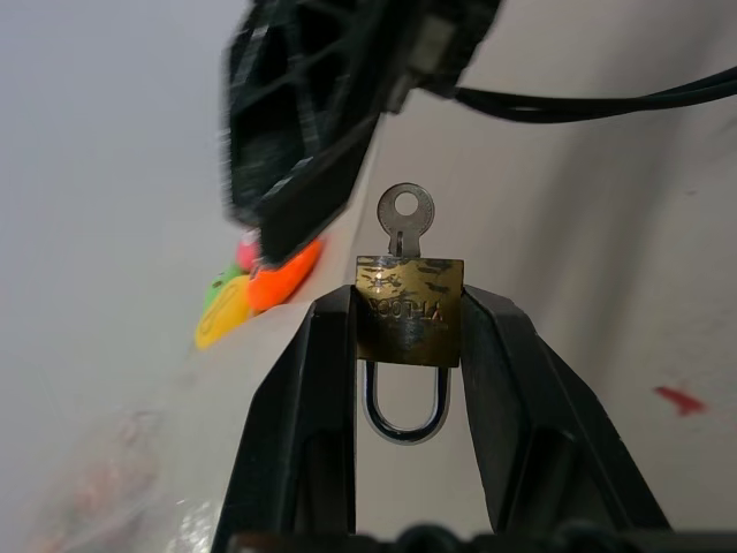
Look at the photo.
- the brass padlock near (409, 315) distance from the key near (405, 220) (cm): 2.1
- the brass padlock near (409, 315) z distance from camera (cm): 9.4
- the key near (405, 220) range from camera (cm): 9.9
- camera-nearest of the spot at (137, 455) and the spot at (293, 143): spot at (293, 143)
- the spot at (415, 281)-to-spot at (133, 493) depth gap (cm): 26.4
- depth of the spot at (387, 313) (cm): 9.6
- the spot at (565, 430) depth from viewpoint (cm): 6.0
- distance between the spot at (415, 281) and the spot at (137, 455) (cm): 39.5
